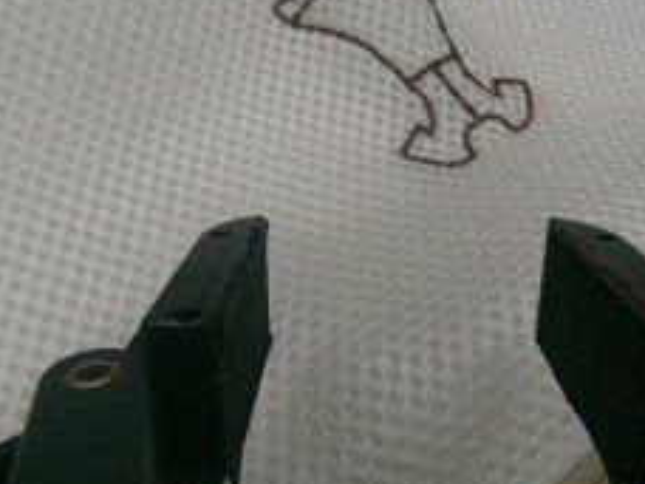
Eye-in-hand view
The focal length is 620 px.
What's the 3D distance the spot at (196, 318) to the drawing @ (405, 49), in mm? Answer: 129
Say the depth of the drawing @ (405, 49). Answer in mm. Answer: 179
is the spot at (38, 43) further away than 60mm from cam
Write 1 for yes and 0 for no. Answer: 1
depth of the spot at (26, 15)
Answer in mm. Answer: 157
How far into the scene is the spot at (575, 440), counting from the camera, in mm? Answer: 117
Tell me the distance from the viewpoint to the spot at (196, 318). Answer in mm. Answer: 76
